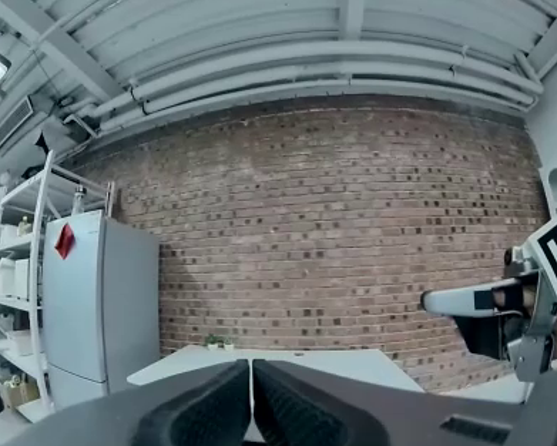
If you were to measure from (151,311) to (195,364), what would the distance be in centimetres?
48.4

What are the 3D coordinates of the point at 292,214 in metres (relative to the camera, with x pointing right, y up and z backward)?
(0.090, 0.054, -1.362)

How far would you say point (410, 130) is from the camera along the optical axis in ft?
4.86

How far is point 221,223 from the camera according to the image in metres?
1.38

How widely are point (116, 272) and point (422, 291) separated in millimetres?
1756

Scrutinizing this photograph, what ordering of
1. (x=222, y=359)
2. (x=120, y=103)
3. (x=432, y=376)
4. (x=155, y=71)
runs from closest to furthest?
(x=222, y=359), (x=432, y=376), (x=120, y=103), (x=155, y=71)

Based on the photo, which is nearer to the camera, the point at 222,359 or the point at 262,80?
the point at 222,359

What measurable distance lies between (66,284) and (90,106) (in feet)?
4.80

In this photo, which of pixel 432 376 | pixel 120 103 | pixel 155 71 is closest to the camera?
pixel 432 376

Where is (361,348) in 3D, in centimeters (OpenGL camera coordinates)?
(51.7, -72.7, -112.6)

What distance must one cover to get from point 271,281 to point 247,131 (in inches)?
42.84

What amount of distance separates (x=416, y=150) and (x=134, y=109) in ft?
6.94

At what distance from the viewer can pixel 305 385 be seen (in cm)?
7.0

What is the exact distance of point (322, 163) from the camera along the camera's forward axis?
1.44 m

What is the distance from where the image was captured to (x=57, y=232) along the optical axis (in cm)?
80.5

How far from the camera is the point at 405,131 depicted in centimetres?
147.9

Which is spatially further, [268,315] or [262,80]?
[262,80]

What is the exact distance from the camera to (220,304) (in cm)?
124.9

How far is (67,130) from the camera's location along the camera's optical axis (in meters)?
1.38

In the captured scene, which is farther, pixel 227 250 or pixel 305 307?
pixel 227 250

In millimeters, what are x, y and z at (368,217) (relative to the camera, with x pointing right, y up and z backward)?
(559, 44, -1327)

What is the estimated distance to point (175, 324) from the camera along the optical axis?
1.23 metres

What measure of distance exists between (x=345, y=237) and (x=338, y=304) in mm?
404
